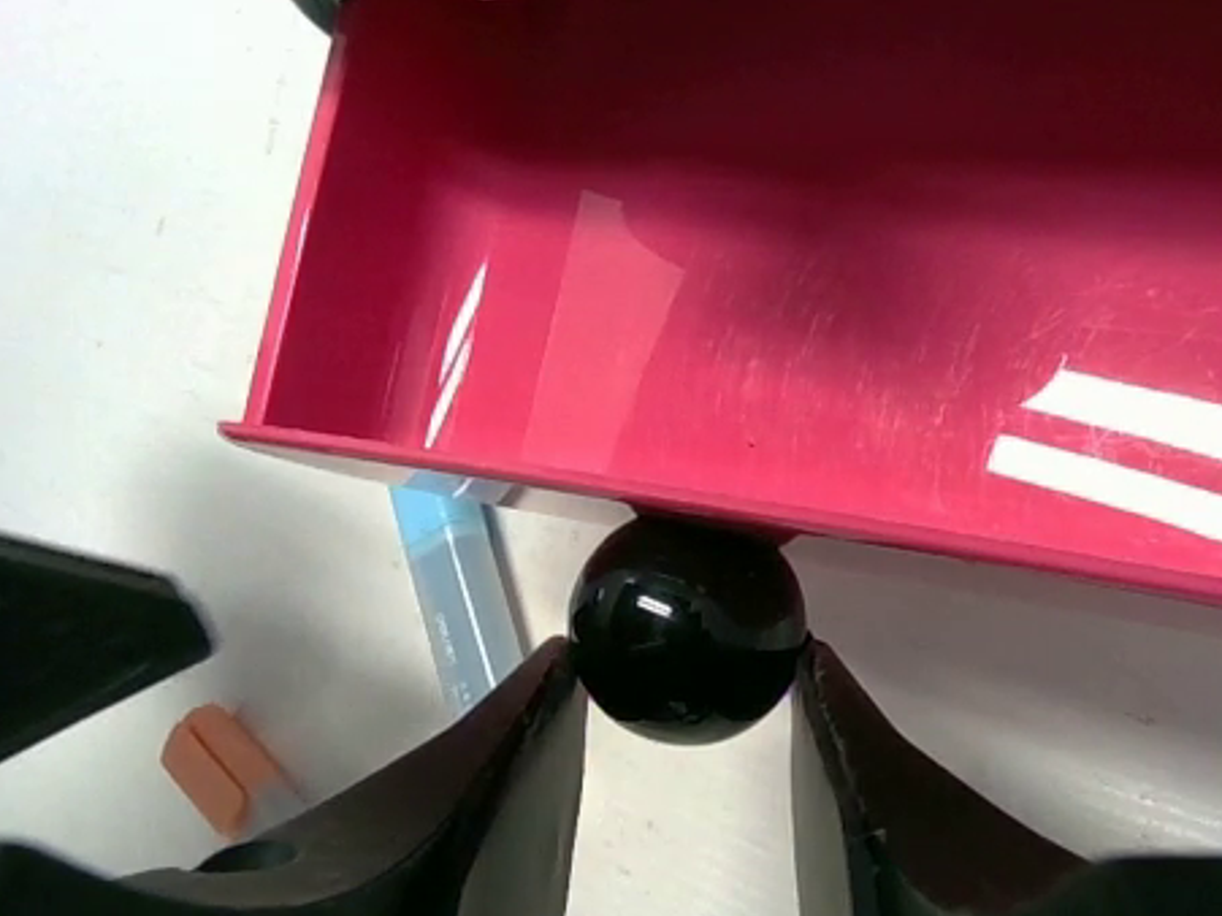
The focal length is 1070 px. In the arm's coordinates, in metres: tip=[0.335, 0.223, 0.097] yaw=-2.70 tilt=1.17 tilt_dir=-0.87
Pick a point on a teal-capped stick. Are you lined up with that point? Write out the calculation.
Teal-capped stick: at (443, 521)
Going straight down, the gripper lands at: (690, 667)
Error right in the image ≈ -0.119 m
Error up in the image ≈ 0.047 m
Image right, in the arm's axes = (cos(yaw), sin(yaw)) = (cos(-2.70), sin(-2.70)) = (-0.904, -0.427)
Image up, in the arm's axes = (-sin(yaw), cos(yaw)) = (0.427, -0.904)
Move = error right × image right + error up × image up = -0.119 × (-0.904, -0.427) + 0.047 × (0.427, -0.904) = (0.128, 0.008) m
Goal = tip + move = (0.335, 0.223) + (0.128, 0.008) = (0.463, 0.231) m
Length of the move = √(0.128² + 0.008²) = 0.128 m
Lined up (within 0.02 m)? 0.128 ≥ 0.02, so no
